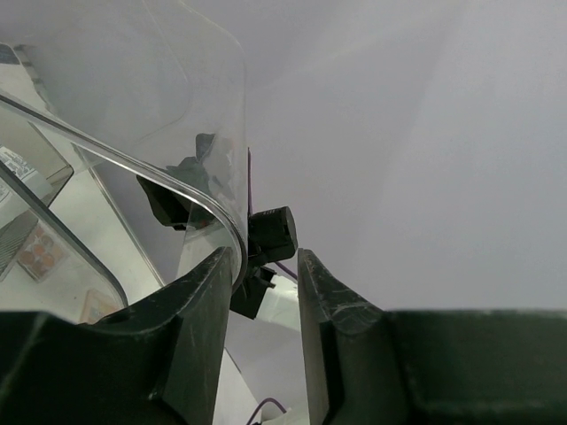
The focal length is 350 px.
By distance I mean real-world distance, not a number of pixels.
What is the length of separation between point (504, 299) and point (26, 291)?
0.87 meters

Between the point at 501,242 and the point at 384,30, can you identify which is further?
the point at 501,242

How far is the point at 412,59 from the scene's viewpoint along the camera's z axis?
58.7cm

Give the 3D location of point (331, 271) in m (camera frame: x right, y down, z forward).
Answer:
(0.118, 0.119, 0.749)

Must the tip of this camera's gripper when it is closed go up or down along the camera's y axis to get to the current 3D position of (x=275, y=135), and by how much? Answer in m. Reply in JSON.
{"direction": "up", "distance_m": 0.169}

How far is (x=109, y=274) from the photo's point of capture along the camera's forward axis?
0.59m

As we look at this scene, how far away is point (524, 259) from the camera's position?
0.70 metres

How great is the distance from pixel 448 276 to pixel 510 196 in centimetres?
20.0

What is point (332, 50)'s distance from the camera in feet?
1.96

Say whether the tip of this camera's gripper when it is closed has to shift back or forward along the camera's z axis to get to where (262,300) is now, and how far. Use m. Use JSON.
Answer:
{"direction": "forward", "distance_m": 0.337}

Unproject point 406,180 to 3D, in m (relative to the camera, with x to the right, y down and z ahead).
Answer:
(0.248, -0.068, 0.665)

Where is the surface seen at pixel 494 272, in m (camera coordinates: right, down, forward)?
(0.456, 0.118, 0.720)

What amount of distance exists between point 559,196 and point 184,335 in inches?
31.37

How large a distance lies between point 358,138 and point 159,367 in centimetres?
63.3

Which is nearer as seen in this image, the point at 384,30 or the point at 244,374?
the point at 384,30

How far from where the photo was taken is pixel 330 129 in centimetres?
64.7

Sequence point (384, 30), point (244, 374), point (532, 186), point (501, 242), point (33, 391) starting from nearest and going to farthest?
point (33, 391), point (384, 30), point (532, 186), point (501, 242), point (244, 374)

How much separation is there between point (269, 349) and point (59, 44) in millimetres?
772

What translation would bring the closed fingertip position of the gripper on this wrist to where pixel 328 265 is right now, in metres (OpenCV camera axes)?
(0.115, 0.089, 0.595)

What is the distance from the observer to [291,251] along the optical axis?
0.47 meters

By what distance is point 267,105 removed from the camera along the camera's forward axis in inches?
25.28

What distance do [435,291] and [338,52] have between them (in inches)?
20.69

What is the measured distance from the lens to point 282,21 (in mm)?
590

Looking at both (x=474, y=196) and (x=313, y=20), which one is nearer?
(x=313, y=20)

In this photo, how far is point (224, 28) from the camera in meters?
0.60

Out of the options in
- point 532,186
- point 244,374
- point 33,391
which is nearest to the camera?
point 33,391

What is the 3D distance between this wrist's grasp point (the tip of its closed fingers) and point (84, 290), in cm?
48.6
